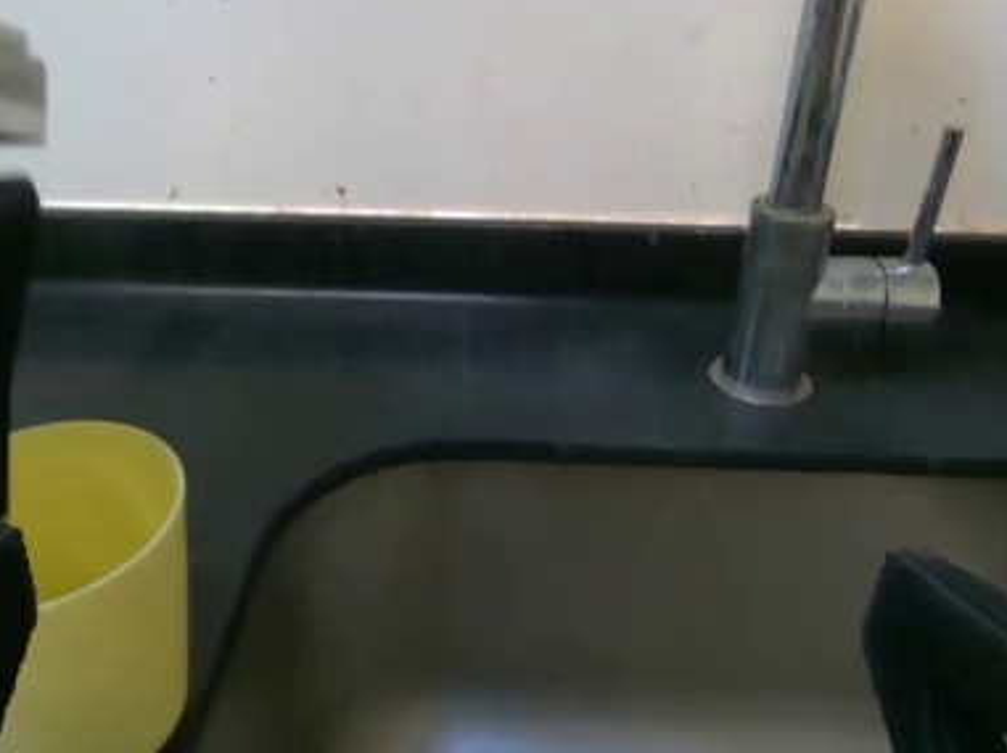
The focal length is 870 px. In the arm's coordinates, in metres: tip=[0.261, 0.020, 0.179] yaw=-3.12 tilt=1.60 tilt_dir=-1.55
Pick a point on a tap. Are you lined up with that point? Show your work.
Tap: at (825, 93)
Where the gripper would land if lowered vertically: below the picture
Offset right in the picture ≈ 0.147 m
Offset up in the picture ≈ 0.284 m
Picture right, in the arm's axes = (cos(yaw), sin(yaw)) = (cos(-3.12), sin(-3.12)) = (-1.000, -0.022)
Picture up, in the arm's axes = (-sin(yaw), cos(yaw)) = (0.022, -1.000)
Move = offset right · picture right + offset up · picture up = 0.147 · (-1.000, -0.022) + 0.284 · (0.022, -1.000) = (-0.141, -0.287) m
Goal = tip + move = (0.261, 0.020) + (-0.141, -0.287) = (0.120, -0.267) m
Length of the move = √((-0.141)² + (-0.287)²) = 0.320 m
Lined up (within 0.02 m)? 0.320 ≥ 0.02, so no
